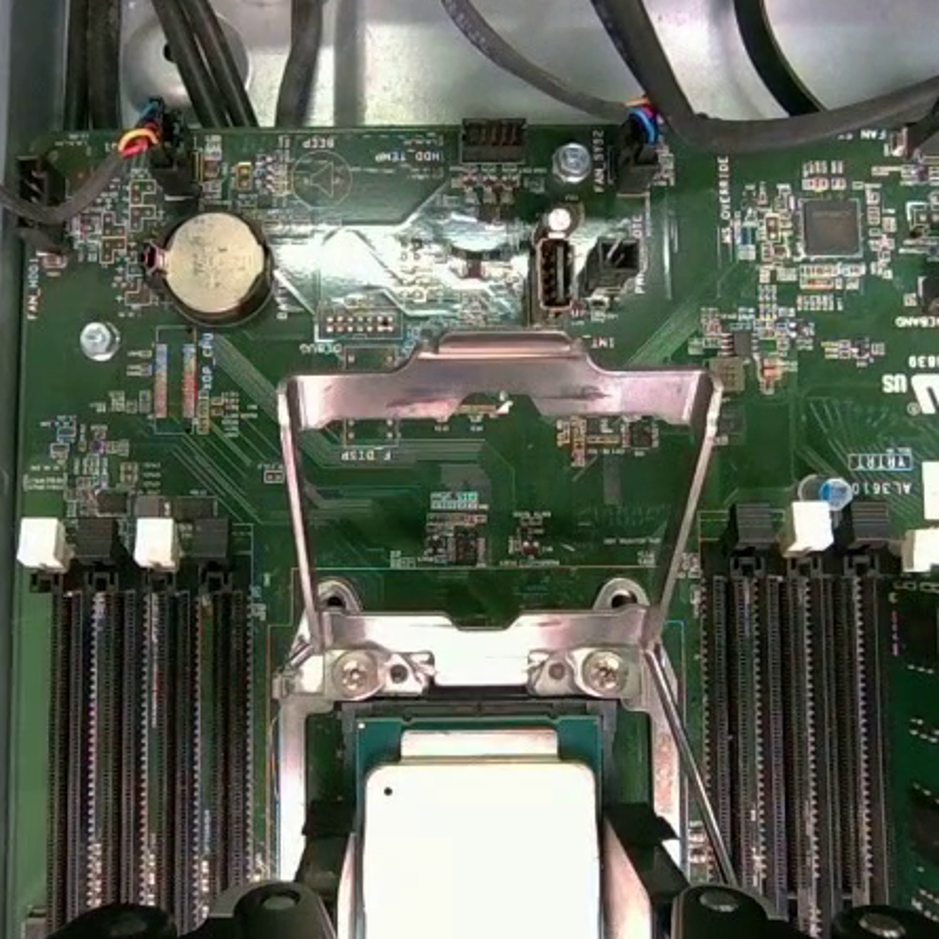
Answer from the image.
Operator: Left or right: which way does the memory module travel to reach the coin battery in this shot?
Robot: left
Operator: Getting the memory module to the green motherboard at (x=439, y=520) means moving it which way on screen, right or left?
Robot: left
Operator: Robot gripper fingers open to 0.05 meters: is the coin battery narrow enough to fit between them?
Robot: Yes.
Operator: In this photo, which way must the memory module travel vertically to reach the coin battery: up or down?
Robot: up
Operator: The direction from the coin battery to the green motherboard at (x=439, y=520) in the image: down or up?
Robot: down
